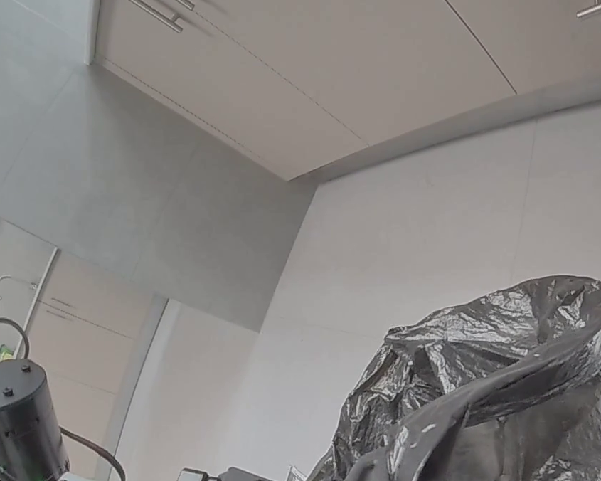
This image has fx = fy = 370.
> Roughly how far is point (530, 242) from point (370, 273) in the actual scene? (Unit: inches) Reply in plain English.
Taking depth into account, point (530, 242) and point (370, 273) are 14.5in apart.
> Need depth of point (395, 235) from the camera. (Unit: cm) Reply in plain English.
The camera is separated from point (395, 235) by 78.0cm.
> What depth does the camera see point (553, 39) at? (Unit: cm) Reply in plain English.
From the viewpoint of this photo, point (553, 39) is 38.3cm away.
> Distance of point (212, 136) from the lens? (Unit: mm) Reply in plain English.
Point (212, 136) has a depth from the camera of 1060mm.
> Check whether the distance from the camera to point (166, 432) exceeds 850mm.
yes
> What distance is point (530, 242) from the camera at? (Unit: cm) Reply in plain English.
Point (530, 242) has a depth from the camera of 48.9cm.
